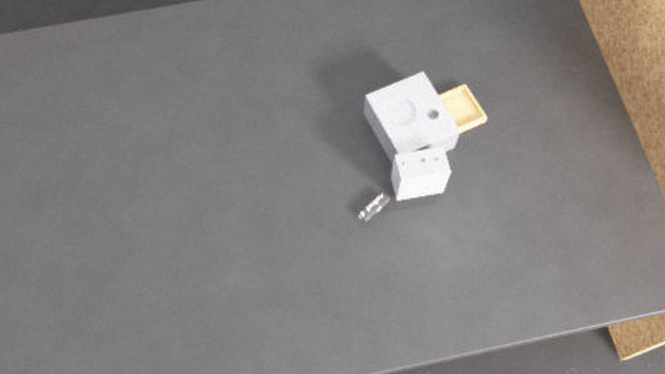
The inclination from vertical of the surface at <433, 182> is 0°.
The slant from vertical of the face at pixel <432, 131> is 90°.
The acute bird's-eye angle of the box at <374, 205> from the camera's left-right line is 44°.
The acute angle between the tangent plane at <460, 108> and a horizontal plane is 0°.
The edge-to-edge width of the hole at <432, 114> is 0.020 m.
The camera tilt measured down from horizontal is 66°.
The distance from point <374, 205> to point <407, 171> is 0.085 m.
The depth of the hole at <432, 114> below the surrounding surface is 0.015 m.
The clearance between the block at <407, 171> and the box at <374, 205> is 0.013 m.
